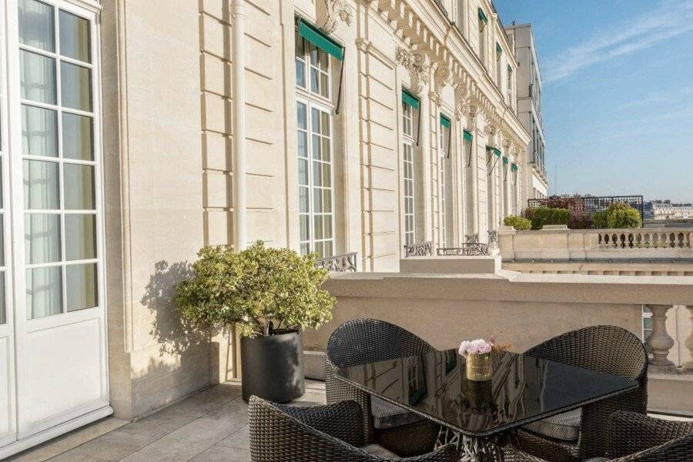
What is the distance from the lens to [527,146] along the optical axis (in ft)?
110

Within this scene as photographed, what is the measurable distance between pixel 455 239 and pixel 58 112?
1189 centimetres

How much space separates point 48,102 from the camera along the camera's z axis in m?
3.92

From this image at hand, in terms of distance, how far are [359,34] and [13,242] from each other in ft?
21.1

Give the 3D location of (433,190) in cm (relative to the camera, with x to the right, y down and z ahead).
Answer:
(199, -93, 1269)

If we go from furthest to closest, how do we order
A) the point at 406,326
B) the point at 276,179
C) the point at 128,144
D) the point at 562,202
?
the point at 562,202 → the point at 276,179 → the point at 406,326 → the point at 128,144

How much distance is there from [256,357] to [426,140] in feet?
27.2

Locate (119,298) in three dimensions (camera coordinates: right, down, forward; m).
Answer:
(-1.75, 0.52, 4.25)

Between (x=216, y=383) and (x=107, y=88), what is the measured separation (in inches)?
109

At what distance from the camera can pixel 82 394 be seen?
13.4 ft

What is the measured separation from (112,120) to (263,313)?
191cm

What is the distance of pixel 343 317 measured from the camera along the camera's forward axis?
5340 millimetres

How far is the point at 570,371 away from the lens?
116 inches

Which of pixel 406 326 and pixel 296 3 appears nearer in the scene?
pixel 406 326

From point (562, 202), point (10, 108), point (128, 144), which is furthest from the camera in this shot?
point (562, 202)

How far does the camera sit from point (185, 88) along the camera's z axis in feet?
16.1

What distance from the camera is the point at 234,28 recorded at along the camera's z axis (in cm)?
538

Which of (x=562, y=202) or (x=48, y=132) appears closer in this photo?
(x=48, y=132)

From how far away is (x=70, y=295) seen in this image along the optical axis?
4.03 meters

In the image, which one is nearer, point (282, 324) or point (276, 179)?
point (282, 324)

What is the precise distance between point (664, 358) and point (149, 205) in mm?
4244

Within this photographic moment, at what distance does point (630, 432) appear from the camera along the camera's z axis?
2.36 meters

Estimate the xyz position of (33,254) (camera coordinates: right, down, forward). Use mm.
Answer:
(-2144, 161, 3777)
